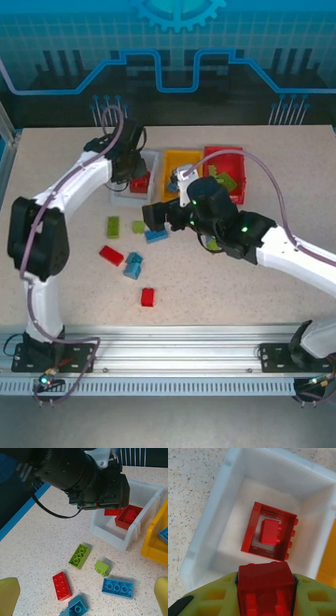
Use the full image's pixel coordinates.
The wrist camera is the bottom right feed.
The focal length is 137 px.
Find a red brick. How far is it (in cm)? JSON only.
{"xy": [265, 583], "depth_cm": 6.8}
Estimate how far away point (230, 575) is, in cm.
8.3
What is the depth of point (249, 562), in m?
0.200
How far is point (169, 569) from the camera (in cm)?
18.5
